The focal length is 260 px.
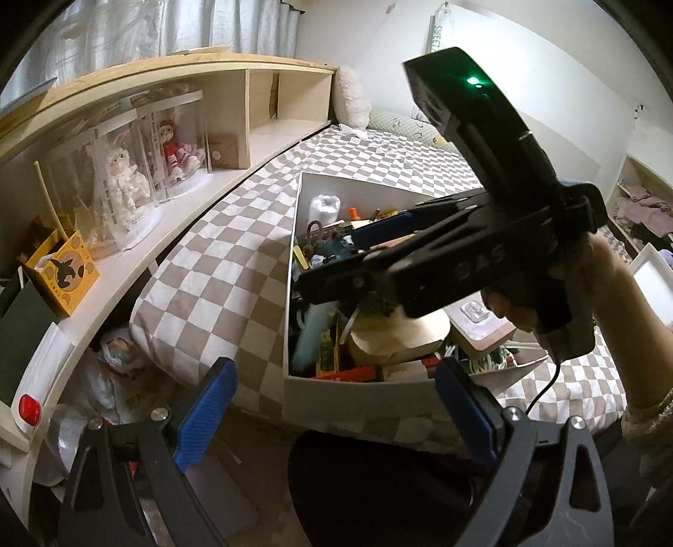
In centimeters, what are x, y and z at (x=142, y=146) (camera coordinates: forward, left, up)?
(31.2, 33.8, 25.0)

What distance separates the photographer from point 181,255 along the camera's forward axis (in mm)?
345

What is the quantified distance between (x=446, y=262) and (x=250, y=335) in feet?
0.817

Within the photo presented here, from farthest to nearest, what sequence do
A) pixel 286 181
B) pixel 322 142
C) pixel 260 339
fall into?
pixel 322 142 > pixel 286 181 > pixel 260 339

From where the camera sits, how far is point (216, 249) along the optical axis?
1.207ft

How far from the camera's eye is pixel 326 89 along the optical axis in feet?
2.918

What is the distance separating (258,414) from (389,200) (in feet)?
1.159

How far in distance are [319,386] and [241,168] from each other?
21.85 inches

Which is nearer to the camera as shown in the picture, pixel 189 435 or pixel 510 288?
pixel 189 435

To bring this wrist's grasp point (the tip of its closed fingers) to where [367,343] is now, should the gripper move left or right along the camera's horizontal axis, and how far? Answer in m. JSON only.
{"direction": "right", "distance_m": 0.025}

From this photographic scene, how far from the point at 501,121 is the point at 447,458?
33.4 centimetres

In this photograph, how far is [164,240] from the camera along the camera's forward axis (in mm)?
347

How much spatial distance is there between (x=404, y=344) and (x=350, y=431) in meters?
0.124

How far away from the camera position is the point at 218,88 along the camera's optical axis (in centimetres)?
39.3

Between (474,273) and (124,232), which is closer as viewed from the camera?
(474,273)

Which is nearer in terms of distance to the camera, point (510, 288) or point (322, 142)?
point (510, 288)

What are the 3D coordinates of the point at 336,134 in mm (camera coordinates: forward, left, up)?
(926, -13, 630)

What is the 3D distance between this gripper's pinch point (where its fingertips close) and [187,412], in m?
0.078

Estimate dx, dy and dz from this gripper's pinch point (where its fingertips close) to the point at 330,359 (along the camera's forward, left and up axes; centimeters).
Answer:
(6.7, 0.2, -2.1)

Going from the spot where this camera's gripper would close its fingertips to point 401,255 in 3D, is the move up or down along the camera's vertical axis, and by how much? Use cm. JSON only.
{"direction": "up", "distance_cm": 4.8}

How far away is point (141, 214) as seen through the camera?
341 millimetres

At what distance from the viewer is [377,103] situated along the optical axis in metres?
1.148

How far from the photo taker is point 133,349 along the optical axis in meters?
0.327

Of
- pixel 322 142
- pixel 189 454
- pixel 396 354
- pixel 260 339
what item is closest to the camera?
pixel 189 454

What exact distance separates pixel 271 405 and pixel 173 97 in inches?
20.43

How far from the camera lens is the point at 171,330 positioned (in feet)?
0.887

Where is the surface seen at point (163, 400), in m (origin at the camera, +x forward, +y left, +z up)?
(0.387, 0.328, -0.218)
